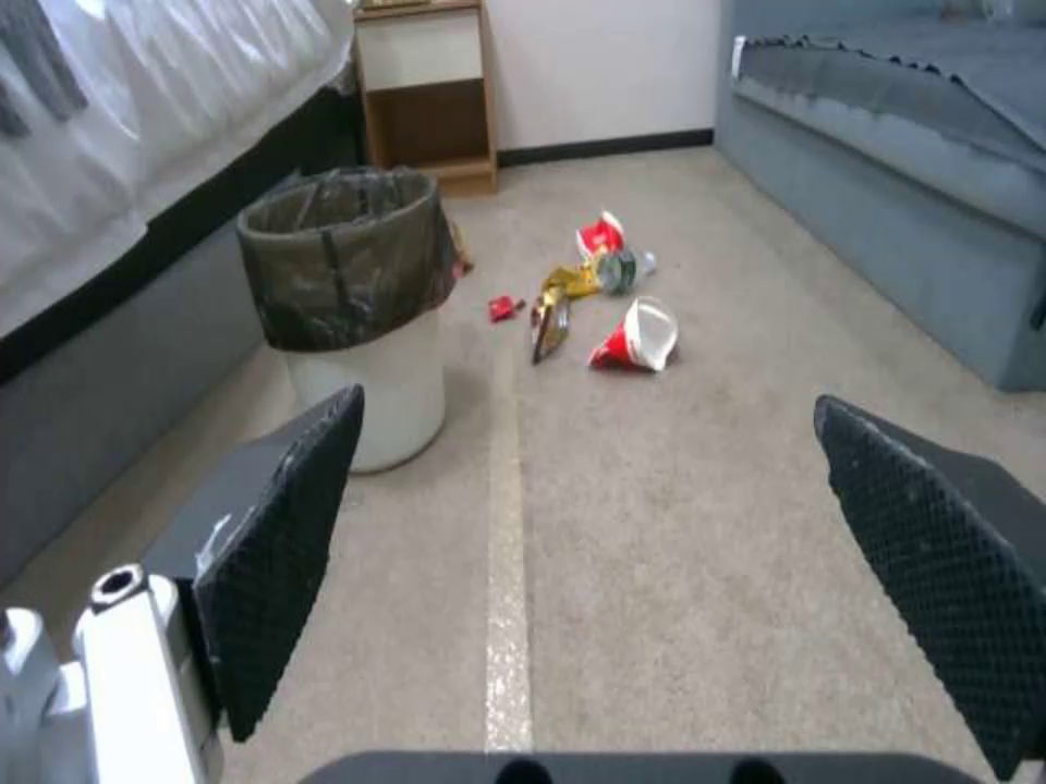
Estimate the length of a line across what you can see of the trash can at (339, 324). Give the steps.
Actual size ≈ 22.4 cm
Edge pixels: (270, 345), (449, 292)
Apparent size = sqrt((449 - 270)^2 + (345 - 292)^2) = 187 px
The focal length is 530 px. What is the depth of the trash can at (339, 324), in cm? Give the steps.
Depth = focal length * actual size / apparent size = 530 * 22.4 / 187 = 63.5 cm
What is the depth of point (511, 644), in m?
0.506
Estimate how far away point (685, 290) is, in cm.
105.8
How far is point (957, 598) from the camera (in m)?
0.081
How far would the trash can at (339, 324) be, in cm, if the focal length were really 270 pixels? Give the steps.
Depth = focal length * actual size / apparent size = 270 * 22.4 / 187 = 32.3 cm
